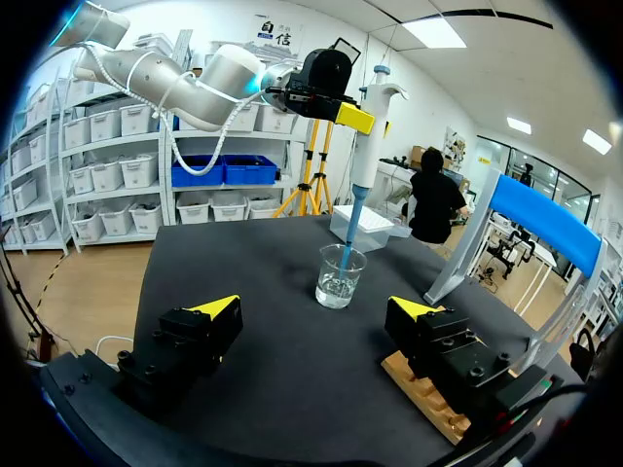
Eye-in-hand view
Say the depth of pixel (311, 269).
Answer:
around 0.4m
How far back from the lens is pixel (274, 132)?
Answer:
around 1.5m
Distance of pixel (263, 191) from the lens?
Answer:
around 2.1m
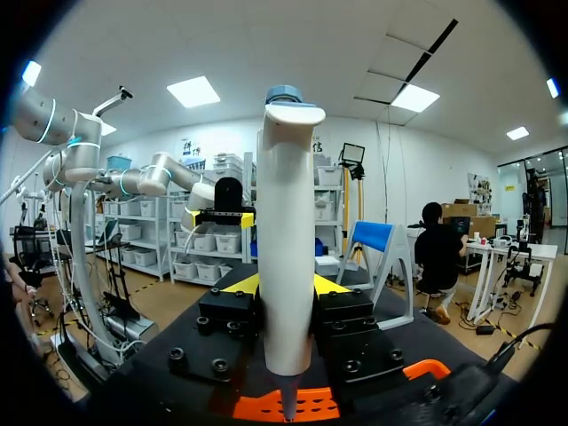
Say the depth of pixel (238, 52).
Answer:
around 1.4m
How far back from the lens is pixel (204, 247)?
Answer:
around 2.2m
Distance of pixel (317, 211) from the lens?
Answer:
around 2.2m
